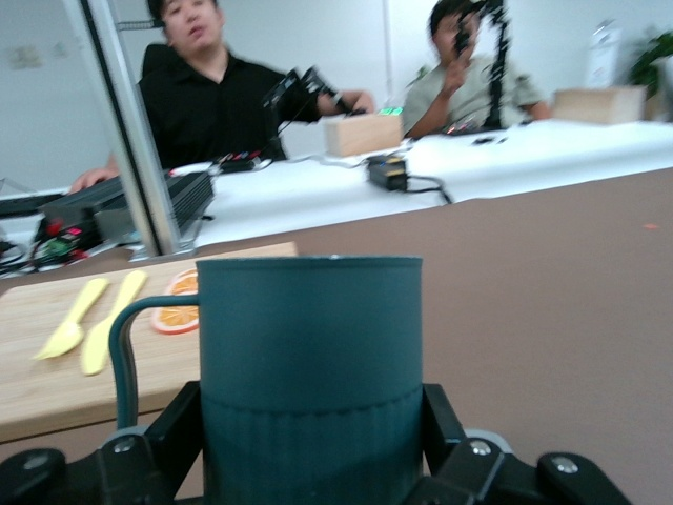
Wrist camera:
<question>Taking 30 centimetres as the threshold, is point (x=559, y=213) beyond it from the camera?</question>
<answer>yes</answer>
<question>Is it the case that the loop handle at (x=124, y=359) is closer to the camera than point (x=400, y=203)?</question>
<answer>yes</answer>
<question>What depth does the camera see point (x=493, y=279) at in cm?</question>
<answer>40.4 centimetres</answer>
<question>How much is the distance from the loop handle at (x=124, y=359) to point (x=325, y=384) in cm?</question>
<answer>8.3 centimetres</answer>
